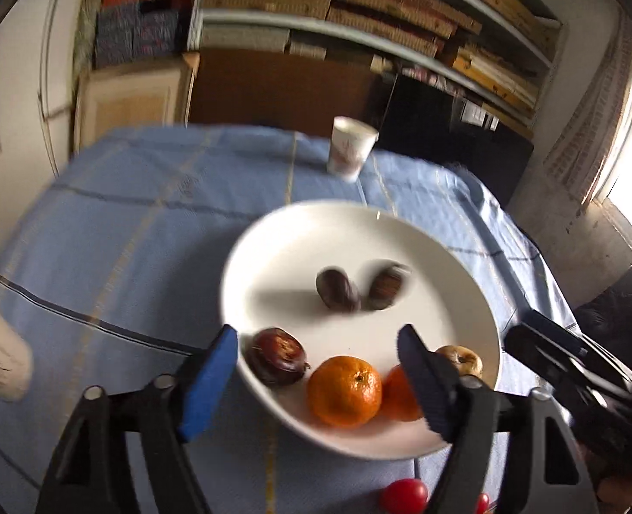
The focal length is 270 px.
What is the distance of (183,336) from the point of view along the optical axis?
0.588ft

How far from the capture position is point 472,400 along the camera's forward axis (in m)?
0.062

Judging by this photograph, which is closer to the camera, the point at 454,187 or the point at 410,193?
the point at 410,193

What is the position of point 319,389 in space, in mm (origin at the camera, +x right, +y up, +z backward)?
(2, -75, -137)

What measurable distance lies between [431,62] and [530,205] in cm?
101.2

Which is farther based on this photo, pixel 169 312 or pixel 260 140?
pixel 260 140

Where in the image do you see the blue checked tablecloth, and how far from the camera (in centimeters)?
(127, 236), 22.9 centimeters

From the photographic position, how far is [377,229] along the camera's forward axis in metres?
0.298

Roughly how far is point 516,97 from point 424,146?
28.16 inches

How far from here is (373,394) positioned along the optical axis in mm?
138

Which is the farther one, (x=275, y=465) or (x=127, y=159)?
(x=127, y=159)

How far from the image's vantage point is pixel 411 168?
0.511 metres

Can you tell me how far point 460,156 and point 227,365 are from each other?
56.67 inches

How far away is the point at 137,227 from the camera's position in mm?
241

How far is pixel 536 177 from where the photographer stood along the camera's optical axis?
1133mm

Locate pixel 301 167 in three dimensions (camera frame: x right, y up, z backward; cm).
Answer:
(-2.4, 14.5, -41.2)

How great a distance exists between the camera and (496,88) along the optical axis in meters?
0.932

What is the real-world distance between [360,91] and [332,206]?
102.1cm
